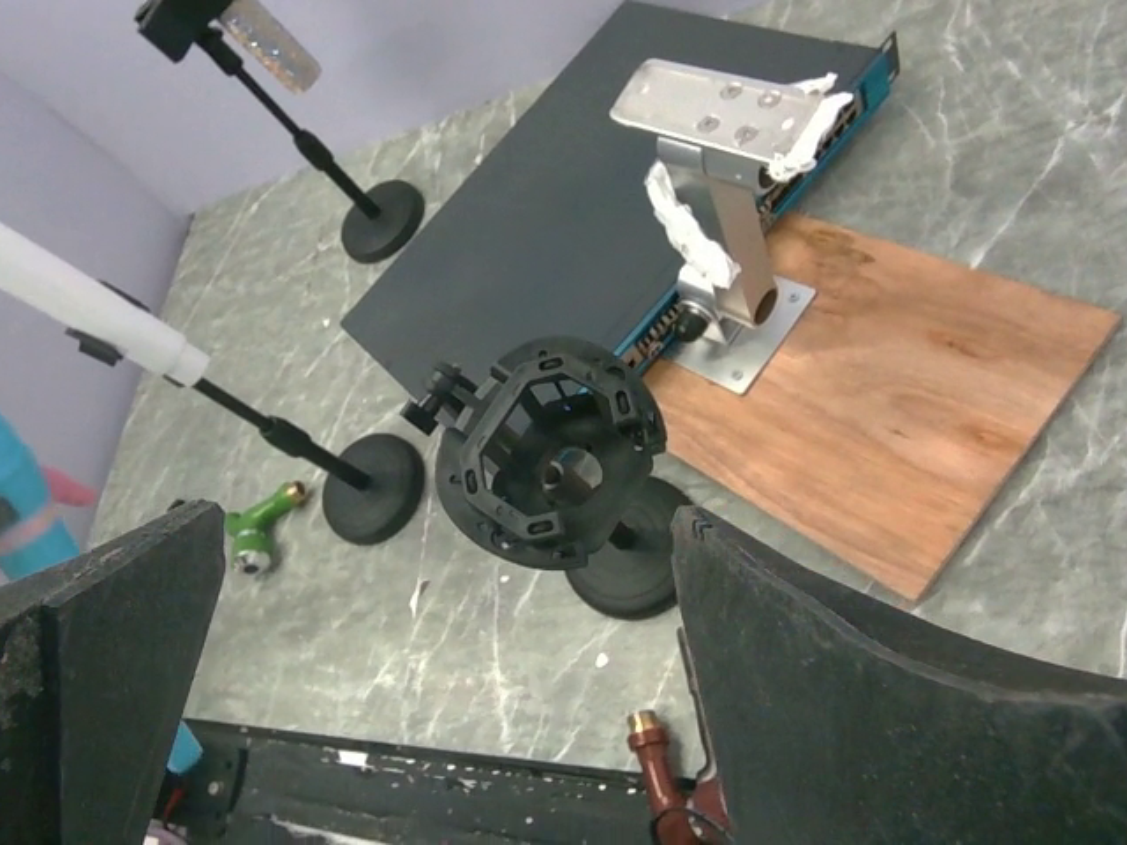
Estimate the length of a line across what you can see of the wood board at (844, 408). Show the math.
Real span ≈ 22.1 cm
Edge pixels: (776, 518), (938, 259)
Apparent span = sqrt((938 - 776)^2 + (518 - 259)^2) = 305 px
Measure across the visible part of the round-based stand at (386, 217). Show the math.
Real span ≈ 10.9 cm
Edge pixels: (349, 255), (416, 188)
Apparent span = sqrt((416 - 349)^2 + (255 - 188)^2) = 95 px
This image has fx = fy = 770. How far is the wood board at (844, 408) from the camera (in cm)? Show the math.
Depth = focal length * real span / apparent span = 770 * 22.1 / 305 = 55.8 cm
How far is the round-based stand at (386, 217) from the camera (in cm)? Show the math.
Depth = focal length * real span / apparent span = 770 * 10.9 / 95 = 88.3 cm
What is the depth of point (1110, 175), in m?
0.52
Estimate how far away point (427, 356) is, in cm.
69.2
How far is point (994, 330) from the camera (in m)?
0.50
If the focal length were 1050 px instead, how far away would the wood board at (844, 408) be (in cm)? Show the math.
Depth = focal length * real span / apparent span = 1050 * 22.1 / 305 = 76.1 cm
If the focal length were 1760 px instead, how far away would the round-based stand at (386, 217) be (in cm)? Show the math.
Depth = focal length * real span / apparent span = 1760 * 10.9 / 95 = 201.9 cm
